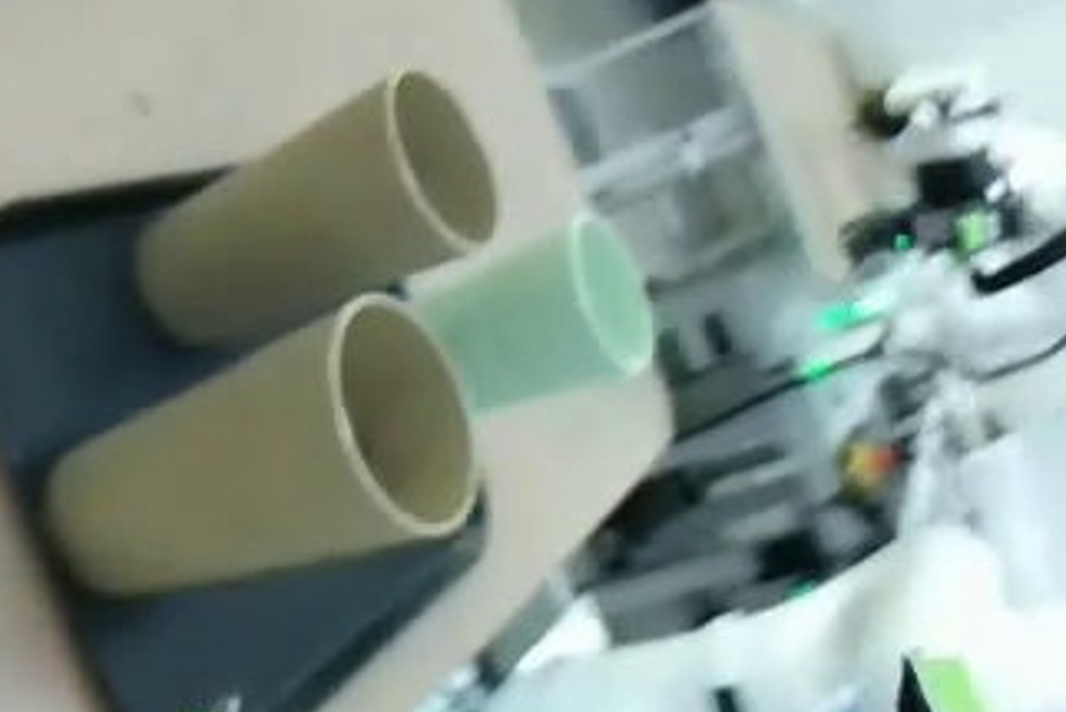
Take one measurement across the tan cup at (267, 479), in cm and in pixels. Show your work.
Real span ≈ 7.3 cm
Endpoints: (217, 378), (308, 561)
Apparent span = √((308 - 217)² + (561 - 378)²) = 204 px
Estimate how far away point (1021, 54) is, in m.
4.612
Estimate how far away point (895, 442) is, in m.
2.696
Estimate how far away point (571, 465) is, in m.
0.887
